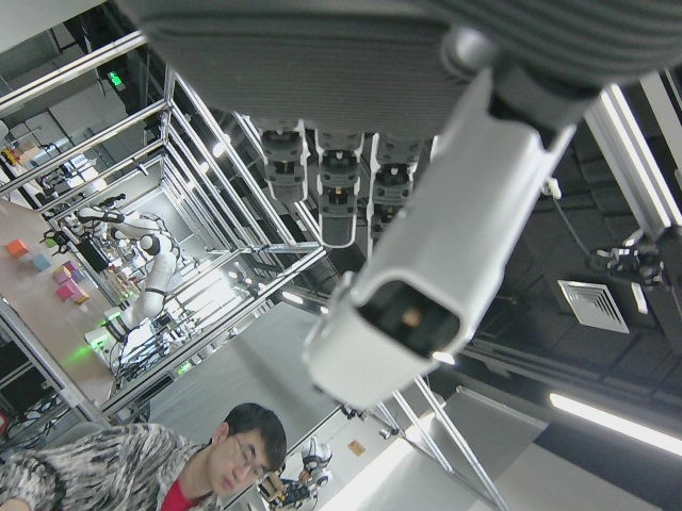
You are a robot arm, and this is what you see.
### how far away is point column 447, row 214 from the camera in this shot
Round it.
Roughly 0.08 meters from the viewpoint.

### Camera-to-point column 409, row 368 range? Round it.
I'd say 0.08 meters.

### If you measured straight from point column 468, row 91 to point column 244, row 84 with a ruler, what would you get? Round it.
That's roughly 0.04 meters.

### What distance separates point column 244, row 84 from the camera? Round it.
Close to 0.09 meters.

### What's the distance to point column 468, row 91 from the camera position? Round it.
That's 0.08 meters.

